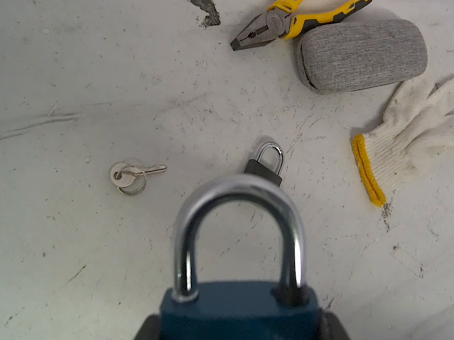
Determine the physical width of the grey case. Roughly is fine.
The grey case is roughly 58 mm across.
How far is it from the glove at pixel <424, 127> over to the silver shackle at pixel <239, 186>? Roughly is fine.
Straight-line distance, the glove at pixel <424, 127> to the silver shackle at pixel <239, 186>: 376 mm.
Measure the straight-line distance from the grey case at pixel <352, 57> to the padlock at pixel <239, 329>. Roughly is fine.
Between the grey case at pixel <352, 57> and the padlock at pixel <239, 329>, the distance is 285 mm.
